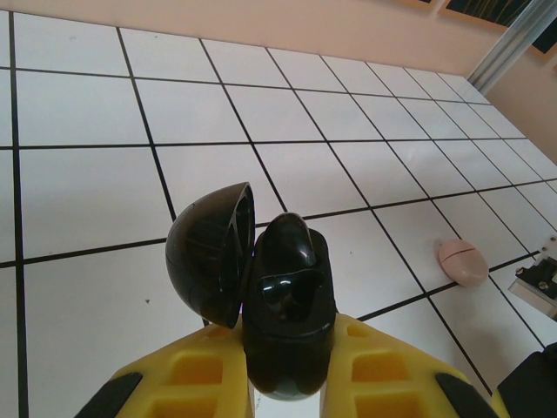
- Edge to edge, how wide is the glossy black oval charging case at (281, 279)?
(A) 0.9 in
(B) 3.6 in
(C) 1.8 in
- C
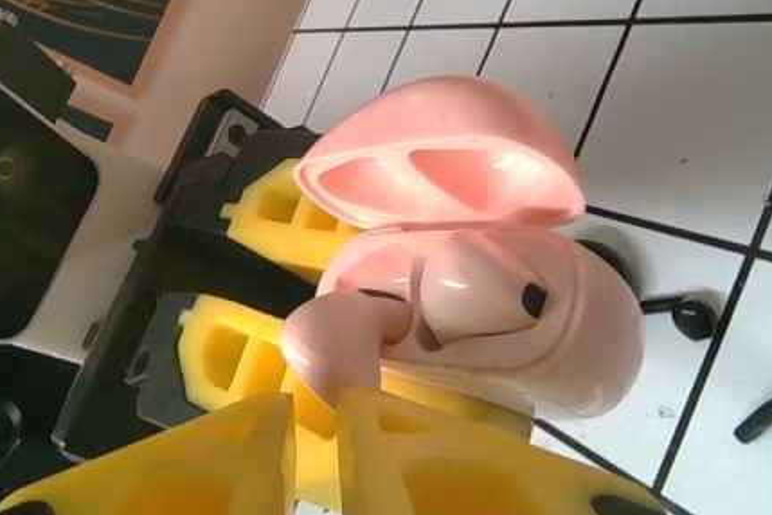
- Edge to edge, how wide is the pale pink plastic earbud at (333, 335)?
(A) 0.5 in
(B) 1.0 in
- A
